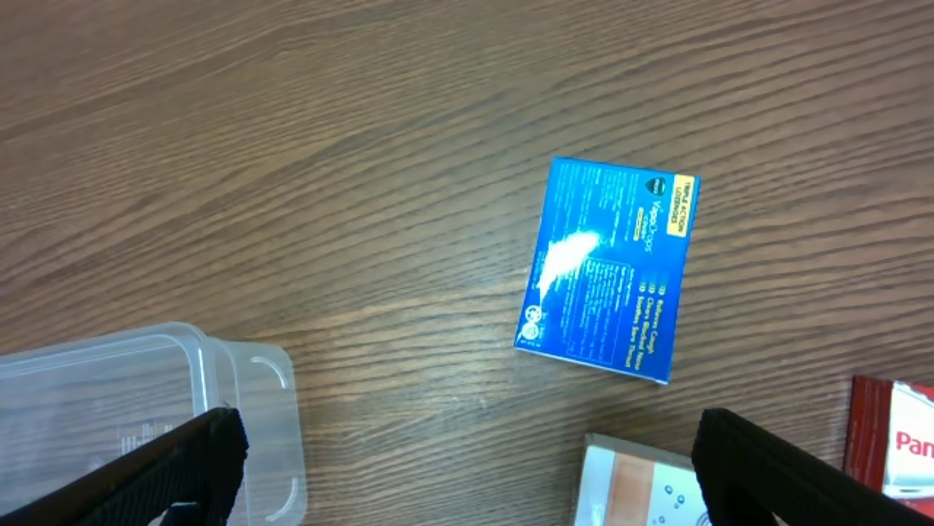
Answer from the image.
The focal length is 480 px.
width of the blue box: 79 millimeters.
